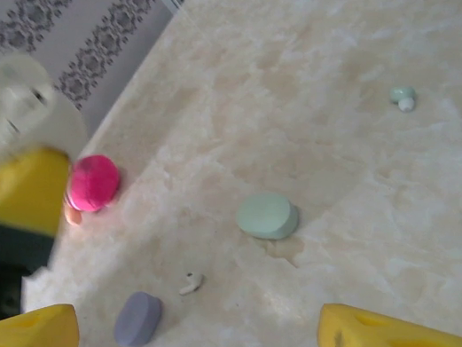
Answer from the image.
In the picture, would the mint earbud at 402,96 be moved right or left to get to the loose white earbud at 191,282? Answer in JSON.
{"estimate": "left"}
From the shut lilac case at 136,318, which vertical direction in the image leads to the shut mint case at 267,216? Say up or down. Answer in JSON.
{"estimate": "up"}
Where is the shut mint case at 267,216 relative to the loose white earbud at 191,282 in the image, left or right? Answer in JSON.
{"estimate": "right"}
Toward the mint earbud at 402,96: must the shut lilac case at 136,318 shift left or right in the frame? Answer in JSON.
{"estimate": "right"}
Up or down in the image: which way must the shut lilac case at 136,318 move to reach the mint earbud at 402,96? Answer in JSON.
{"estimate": "up"}
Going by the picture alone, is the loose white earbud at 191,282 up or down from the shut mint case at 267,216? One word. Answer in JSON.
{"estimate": "down"}
